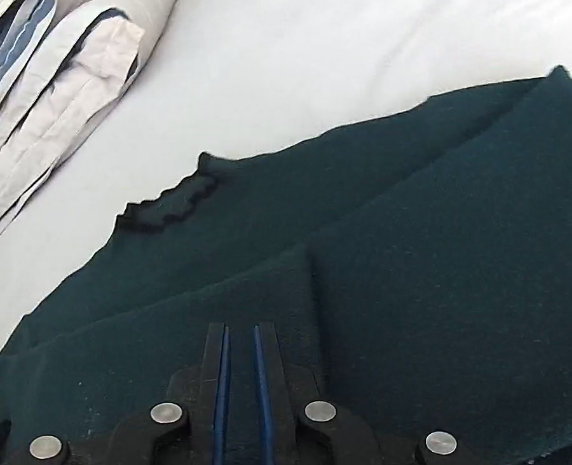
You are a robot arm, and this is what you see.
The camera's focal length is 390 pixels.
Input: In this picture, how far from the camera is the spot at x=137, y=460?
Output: 0.060 meters
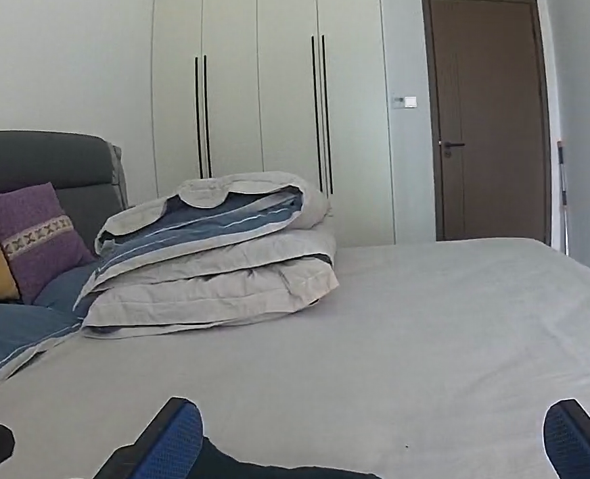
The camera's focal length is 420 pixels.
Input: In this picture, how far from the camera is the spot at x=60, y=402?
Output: 0.654 meters
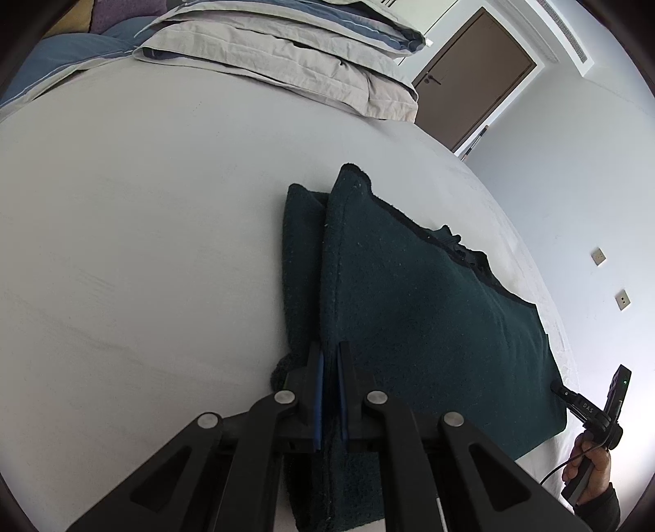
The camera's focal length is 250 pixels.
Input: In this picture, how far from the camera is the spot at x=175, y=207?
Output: 0.145 meters
